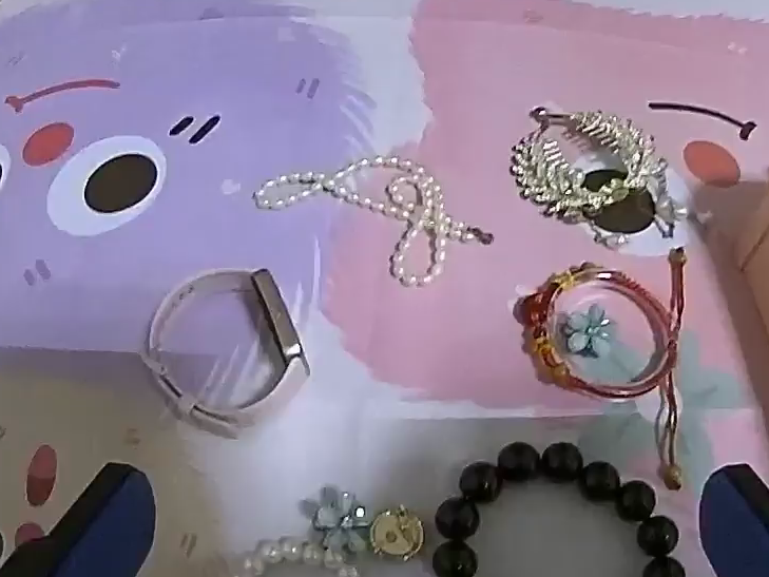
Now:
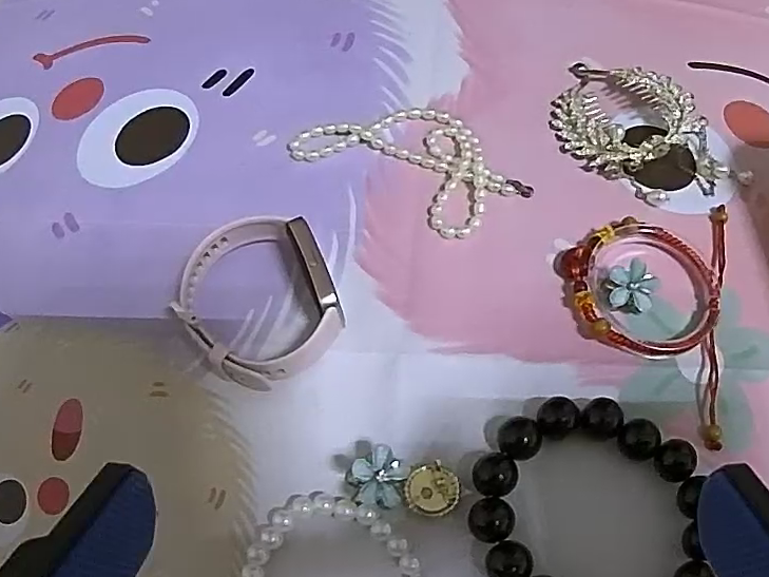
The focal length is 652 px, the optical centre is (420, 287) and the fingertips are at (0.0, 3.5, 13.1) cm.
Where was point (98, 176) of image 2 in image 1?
[68, 223]
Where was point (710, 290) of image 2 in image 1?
[669, 333]
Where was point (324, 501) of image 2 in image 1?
[292, 546]
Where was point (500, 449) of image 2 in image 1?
[462, 494]
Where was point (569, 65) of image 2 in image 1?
[530, 110]
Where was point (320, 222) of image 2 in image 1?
[284, 273]
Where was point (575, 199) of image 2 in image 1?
[535, 245]
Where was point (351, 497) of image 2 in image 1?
[318, 542]
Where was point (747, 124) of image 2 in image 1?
[707, 165]
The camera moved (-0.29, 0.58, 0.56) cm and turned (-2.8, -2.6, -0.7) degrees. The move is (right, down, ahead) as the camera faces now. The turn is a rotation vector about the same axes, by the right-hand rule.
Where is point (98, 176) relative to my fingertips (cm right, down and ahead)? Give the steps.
Same point in image 1: (68, 223)
Lens distortion: too large to triangulate
Depth: about 26.0 cm
Right of the camera: about -14.2 cm
Down from the camera: about -4.9 cm
From the fingertips = (right, down, depth) - fingertips = (-14.2, -4.9, 26.0) - (0.0, 3.5, 13.1) = (-14.2, -8.4, 12.9) cm
Between the fingers? no
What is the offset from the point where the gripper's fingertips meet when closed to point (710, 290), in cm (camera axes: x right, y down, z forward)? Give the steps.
Same point in image 1: (669, 333)
Lens distortion: too large to triangulate
Depth: about 23.3 cm
Right of the camera: about 11.2 cm
Down from the camera: about 0.1 cm
From the fingertips = (right, down, depth) - fingertips = (11.2, 0.1, 23.3) - (0.0, 3.5, 13.1) = (11.2, -3.4, 10.2) cm
Between the fingers? no
